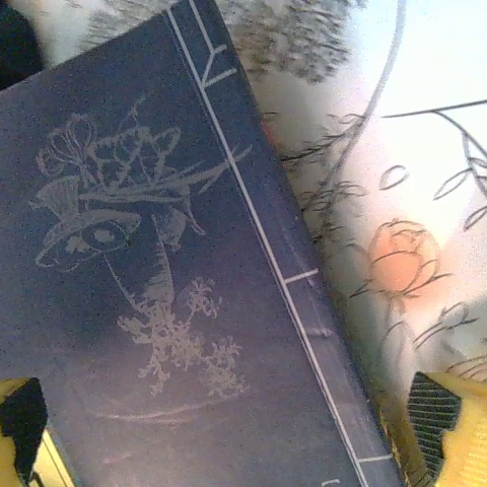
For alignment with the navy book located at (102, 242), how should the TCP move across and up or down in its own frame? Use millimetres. left: 32, up: 28
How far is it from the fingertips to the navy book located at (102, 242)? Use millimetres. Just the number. 49
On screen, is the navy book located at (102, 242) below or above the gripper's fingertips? above
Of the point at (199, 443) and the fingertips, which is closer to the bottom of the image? the point at (199, 443)
